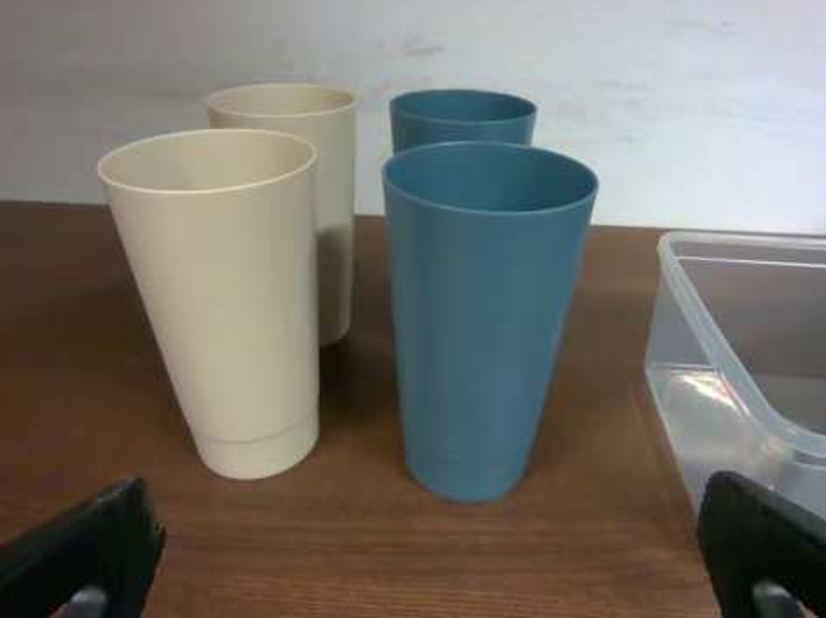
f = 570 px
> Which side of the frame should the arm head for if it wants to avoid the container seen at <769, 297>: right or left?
left
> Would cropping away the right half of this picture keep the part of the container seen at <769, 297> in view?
no
